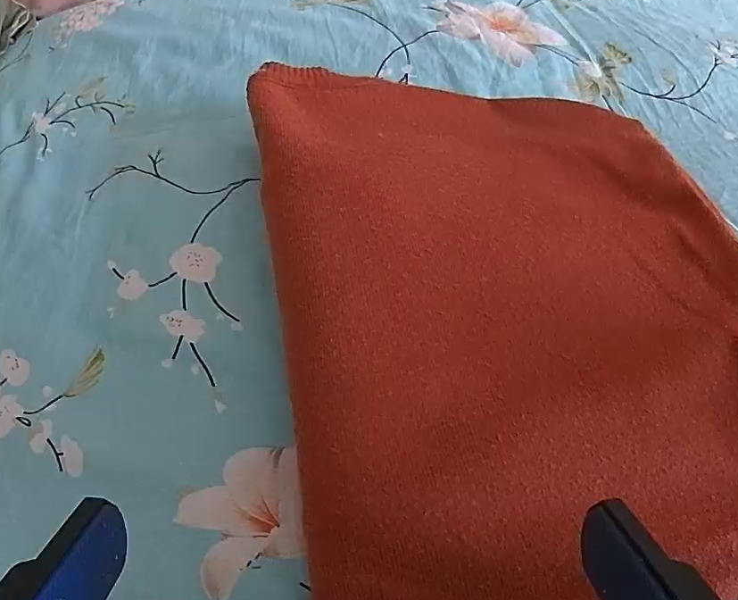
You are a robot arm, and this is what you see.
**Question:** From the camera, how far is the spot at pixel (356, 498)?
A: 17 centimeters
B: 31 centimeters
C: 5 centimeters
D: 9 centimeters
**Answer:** A

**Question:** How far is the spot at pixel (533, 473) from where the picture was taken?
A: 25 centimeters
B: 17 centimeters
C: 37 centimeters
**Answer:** B

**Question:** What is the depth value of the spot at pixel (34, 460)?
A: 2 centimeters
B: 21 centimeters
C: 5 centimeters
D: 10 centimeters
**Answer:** B

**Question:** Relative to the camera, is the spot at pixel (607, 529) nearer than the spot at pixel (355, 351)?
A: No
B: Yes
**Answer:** B

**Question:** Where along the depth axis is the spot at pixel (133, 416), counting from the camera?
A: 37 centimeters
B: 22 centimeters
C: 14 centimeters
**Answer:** B

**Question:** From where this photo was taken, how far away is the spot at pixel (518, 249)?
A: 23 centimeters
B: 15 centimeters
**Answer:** A

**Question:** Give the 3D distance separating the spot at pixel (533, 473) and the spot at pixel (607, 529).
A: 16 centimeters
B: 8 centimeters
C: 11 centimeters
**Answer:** B

